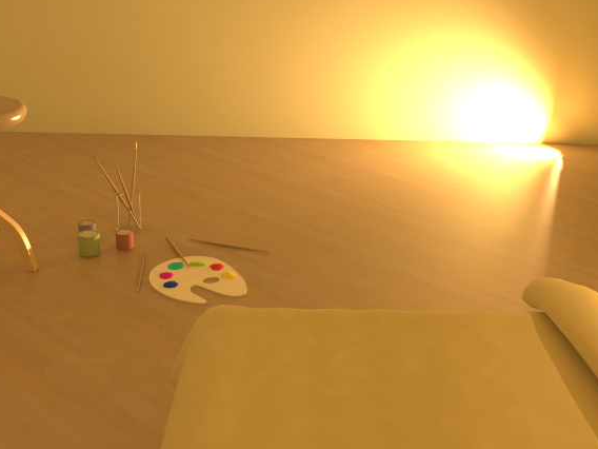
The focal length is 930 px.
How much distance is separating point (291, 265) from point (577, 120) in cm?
217

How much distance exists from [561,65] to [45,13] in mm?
2557

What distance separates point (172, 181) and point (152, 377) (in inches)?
64.8

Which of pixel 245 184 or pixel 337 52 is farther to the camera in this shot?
pixel 337 52

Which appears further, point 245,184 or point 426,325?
point 245,184

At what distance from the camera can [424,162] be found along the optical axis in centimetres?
439

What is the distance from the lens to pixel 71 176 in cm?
410

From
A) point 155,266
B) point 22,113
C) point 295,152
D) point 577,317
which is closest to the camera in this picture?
point 577,317

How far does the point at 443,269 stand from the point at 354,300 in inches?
16.4

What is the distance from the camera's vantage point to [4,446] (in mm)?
2239

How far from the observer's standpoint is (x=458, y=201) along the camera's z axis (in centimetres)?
388

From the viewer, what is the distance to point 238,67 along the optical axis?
182 inches

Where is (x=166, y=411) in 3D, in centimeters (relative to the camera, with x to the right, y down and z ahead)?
(-33, 47, 238)

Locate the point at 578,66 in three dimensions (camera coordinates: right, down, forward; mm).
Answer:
(1406, -791, 4605)

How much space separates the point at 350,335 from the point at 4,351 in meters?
1.22

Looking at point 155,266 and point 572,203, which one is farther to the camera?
point 572,203

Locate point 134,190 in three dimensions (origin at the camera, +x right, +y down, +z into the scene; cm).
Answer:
(-62, -13, 353)

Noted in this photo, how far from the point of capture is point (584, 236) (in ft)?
11.6

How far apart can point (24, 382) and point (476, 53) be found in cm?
291

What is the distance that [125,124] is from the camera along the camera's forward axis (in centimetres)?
473

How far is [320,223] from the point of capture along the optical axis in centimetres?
362

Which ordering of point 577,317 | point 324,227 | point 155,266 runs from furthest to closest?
point 324,227, point 155,266, point 577,317

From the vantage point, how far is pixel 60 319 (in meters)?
2.84
